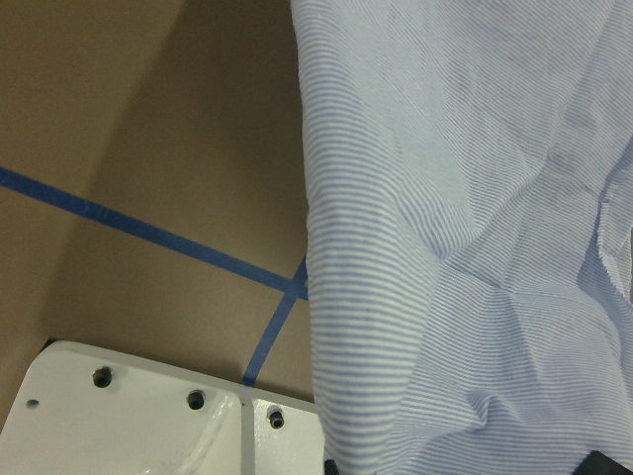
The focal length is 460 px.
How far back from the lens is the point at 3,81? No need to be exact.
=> About 23 cm
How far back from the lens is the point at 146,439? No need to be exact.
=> About 29 cm
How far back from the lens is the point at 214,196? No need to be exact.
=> About 27 cm
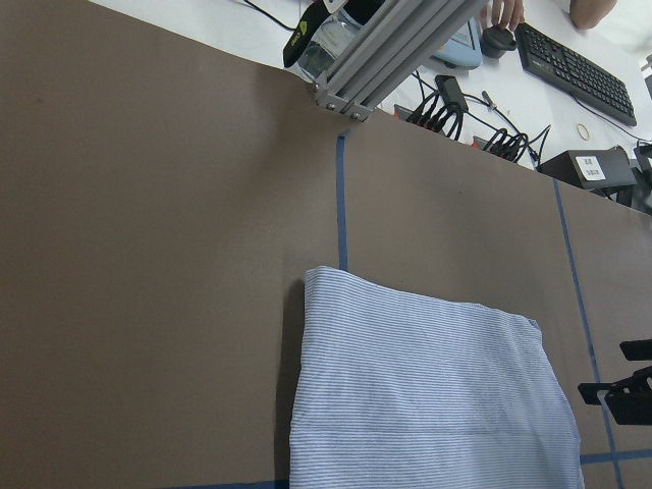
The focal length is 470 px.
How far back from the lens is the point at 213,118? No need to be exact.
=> About 44 cm
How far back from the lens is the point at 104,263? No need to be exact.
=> About 35 cm
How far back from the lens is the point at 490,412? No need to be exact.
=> About 49 cm
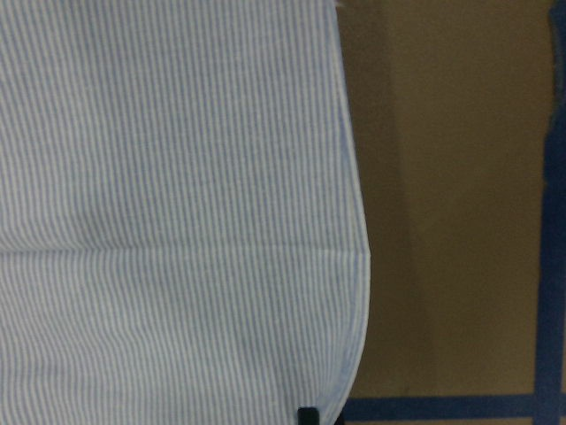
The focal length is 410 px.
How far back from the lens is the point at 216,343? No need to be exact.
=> About 16 cm
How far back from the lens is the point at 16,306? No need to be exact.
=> About 17 cm
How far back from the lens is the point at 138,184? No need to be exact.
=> About 16 cm
